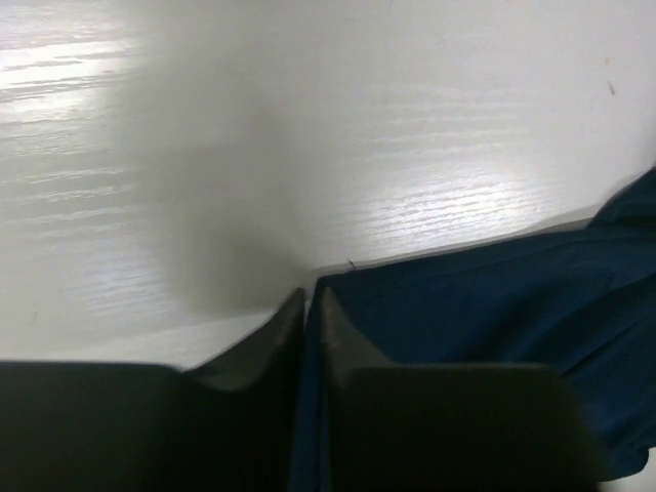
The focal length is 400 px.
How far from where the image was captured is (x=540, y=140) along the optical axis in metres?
0.153

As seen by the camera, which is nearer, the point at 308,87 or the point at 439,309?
the point at 308,87

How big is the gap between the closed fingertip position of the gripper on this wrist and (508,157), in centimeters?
9.1

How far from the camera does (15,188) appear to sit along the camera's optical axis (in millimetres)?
108

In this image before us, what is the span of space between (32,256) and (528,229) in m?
0.181

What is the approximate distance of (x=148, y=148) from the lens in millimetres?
113

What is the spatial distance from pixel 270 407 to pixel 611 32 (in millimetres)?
168

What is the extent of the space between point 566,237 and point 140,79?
0.176 metres

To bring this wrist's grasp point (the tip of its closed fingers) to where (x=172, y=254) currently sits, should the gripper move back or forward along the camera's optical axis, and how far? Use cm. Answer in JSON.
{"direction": "back", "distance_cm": 2.0}

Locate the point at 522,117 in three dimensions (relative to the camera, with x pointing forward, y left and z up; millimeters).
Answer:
(146, -71, 48)

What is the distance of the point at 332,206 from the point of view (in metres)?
0.139

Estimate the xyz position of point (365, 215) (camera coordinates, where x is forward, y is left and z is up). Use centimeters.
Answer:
(14.5, -1.3, 1.2)

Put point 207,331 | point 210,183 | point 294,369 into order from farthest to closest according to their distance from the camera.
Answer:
point 207,331 > point 210,183 > point 294,369

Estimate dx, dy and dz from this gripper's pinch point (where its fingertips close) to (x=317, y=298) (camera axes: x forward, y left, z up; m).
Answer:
(0.002, -0.002, -0.002)

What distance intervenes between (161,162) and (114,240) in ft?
0.094

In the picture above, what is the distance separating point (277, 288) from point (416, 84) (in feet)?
0.276

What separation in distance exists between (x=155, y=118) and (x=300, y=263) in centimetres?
6.6

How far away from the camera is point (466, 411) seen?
0.032 m

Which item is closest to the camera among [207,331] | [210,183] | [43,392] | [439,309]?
[43,392]

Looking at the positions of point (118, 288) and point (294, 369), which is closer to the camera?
point (294, 369)

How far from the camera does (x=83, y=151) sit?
10.9 cm

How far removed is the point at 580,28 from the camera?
0.136 metres

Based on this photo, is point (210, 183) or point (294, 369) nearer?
point (294, 369)

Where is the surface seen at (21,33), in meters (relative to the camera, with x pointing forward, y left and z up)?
(0.094, 0.072, 0.051)

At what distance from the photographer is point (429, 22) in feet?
0.396

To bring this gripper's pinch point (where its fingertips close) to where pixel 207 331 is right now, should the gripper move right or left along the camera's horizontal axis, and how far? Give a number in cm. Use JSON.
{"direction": "left", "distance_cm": 3.8}

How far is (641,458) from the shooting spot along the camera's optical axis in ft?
0.929
